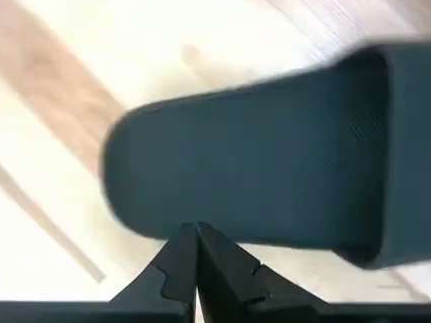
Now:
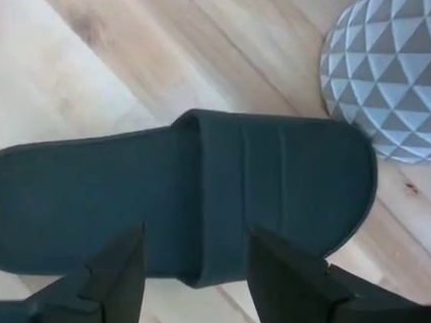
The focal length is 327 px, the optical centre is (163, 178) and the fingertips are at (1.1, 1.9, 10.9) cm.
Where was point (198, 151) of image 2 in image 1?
[384, 95]
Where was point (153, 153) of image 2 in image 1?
[309, 103]
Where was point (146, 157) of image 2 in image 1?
[299, 109]
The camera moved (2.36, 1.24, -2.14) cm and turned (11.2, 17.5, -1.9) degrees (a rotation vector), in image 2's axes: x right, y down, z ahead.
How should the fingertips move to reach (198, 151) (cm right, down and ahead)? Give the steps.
In image 1: (384, 95)
Lens distortion: small
With the camera's turn undone = (384, 95) rotated by (-11.2, -17.5, 1.9) degrees = (258, 172)
Parallax in x = 258 - 198 = 60 px
Pixels from centre = 258 - 163 = 95 px
Depth = (focal length · move right - pixels from centre · move ahead) / parallax = (327 · 2.36 - 95 · (-2.14)) / 60 = (771.72 - (-203.3)) / 60 = 975.02 / 60 = 16.3 cm
Right of the camera = (x - centre x) · depth / focal length = (198 - 163) · 16.3 / 327 = 1.7 cm
Down from the camera = (y - centre y) · depth / focal length = (151 - 178) · 16.3 / 327 = -1.3 cm
Offset = (right, down, depth) - fingertips = (1.7, -1.3, 16.3) - (1.1, 1.9, 10.9) = (0.6, -3.2, 5.4) cm
Is that point where the fingertips would close? no
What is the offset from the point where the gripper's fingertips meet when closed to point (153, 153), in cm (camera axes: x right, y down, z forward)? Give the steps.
In image 1: (309, 103)
Lens distortion: small
With the camera's turn undone = (309, 103) rotated by (-11.2, -17.5, 1.9) degrees = (200, 175)
Parallax in x = 200 - 153 = 47 px
Pixels from centre = 200 - 163 = 37 px
Depth = (focal length · move right - pixels from centre · move ahead) / parallax = (327 · 2.36 - 37 · (-2.14)) / 47 = (771.72 - (-79.18)) / 47 = 850.9 / 47 = 18.1 cm
Right of the camera = (x - centre x) · depth / focal length = (153 - 163) · 18.1 / 327 = -0.6 cm
Down from the camera = (y - centre y) · depth / focal length = (153 - 178) · 18.1 / 327 = -1.4 cm
Offset = (right, down, depth) - fingertips = (-0.6, -1.4, 18.1) - (1.1, 1.9, 10.9) = (-1.7, -3.3, 7.2) cm
Is that point where the fingertips would close? no
